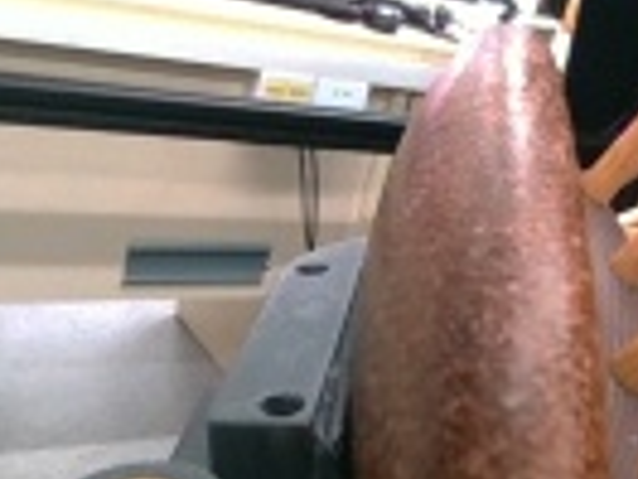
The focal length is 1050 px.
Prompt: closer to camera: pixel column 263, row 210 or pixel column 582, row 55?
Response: pixel column 582, row 55

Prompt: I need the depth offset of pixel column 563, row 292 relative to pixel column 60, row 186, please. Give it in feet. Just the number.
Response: -4.3

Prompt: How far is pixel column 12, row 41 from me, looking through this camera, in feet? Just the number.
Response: 4.0

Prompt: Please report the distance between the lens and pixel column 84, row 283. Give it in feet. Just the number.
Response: 4.8

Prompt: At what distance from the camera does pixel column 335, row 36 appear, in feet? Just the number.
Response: 4.8

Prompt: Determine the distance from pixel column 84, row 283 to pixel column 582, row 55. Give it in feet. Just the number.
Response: 2.4

